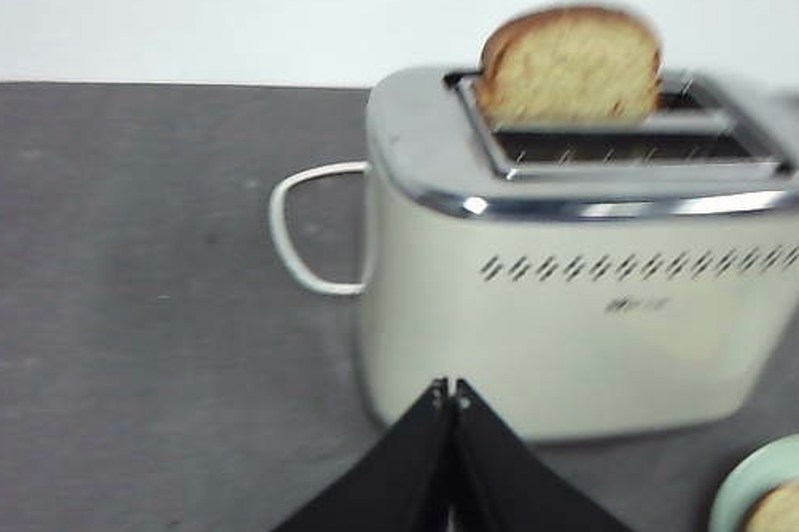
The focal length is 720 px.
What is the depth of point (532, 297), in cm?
35.0
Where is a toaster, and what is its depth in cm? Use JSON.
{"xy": [608, 273], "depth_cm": 34.7}
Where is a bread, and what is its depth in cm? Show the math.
Position in the image: (559, 64)
Endpoints: (481, 66), (659, 62)
Size in pixels = √((659 - 481)² + (66 - 62)²) = 178 px
True size ≈ 10.1 cm
Distance from the camera = focal length × true size / size in pixels = 720 × 10.1 / 178 = 40.9 cm
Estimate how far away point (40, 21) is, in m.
0.714
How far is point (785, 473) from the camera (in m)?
0.431
